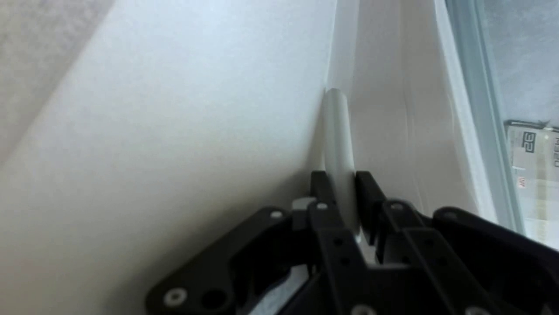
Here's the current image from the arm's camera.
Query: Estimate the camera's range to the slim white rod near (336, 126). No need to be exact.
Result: ~17 cm.
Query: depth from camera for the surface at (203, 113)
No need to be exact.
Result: ~13 cm.
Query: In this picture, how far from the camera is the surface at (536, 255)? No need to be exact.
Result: ~10 cm.
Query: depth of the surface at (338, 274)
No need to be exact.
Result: ~8 cm.
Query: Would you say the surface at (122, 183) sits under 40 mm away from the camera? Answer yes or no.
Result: No.
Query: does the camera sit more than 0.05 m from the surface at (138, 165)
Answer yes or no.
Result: Yes.
